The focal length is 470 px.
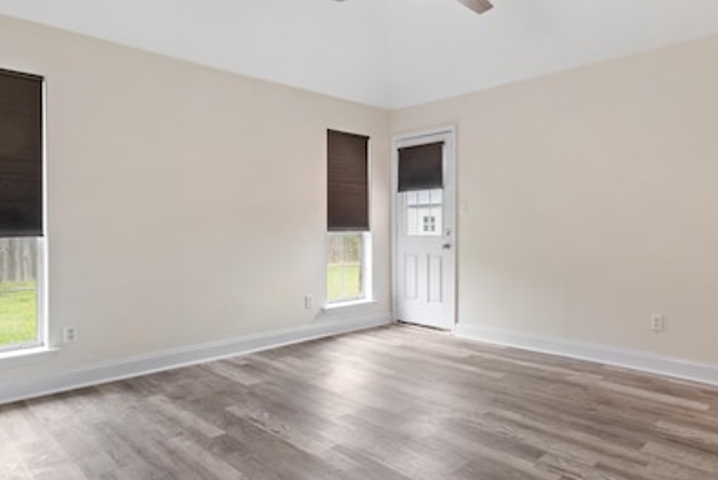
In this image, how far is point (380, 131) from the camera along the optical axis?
5.80 m

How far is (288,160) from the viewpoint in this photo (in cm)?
506

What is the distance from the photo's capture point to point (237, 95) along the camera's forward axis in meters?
4.69

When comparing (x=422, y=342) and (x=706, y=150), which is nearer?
(x=706, y=150)

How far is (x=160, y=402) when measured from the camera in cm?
360

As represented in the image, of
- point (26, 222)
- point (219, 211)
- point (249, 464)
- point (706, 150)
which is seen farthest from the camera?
point (219, 211)

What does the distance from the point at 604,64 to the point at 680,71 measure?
2.13 ft

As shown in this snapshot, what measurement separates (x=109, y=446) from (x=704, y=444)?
329 cm

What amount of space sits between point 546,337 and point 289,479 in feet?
9.25

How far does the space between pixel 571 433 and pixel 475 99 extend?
3469mm

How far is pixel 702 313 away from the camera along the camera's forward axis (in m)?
3.24

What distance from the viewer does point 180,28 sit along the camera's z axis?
4.12 m

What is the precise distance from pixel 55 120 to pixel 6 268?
1.10 metres

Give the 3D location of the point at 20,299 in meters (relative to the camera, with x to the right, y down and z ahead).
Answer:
(-2.35, 0.41, 3.92)

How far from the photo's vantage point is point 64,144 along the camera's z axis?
12.8ft

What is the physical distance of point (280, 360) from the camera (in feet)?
14.7

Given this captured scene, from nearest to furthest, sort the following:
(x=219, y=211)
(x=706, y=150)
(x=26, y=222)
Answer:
(x=706, y=150)
(x=26, y=222)
(x=219, y=211)

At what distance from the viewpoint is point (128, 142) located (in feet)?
13.7

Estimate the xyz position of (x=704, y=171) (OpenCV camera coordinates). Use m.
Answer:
(2.68, -0.52, 3.19)

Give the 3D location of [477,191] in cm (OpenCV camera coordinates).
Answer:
(130, -52, 488)

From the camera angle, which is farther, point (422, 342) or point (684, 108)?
point (422, 342)

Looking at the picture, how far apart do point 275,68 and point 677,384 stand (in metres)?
4.50

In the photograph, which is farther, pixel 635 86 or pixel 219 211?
pixel 219 211
